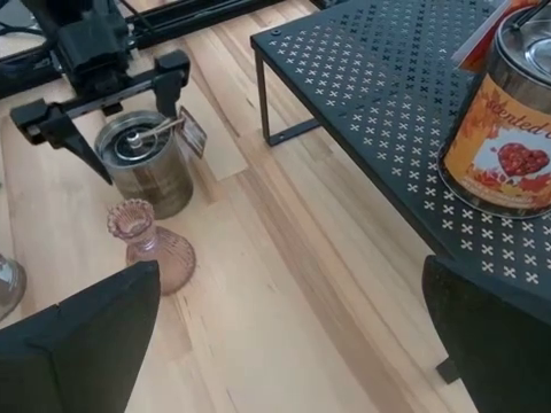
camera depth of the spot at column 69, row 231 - 40.0 cm
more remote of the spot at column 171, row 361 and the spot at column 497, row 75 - the spot at column 171, row 361
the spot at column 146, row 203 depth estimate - 30.7 cm
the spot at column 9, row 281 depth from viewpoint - 34.3 cm
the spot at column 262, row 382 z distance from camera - 31.0 cm
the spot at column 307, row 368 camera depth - 31.5 cm
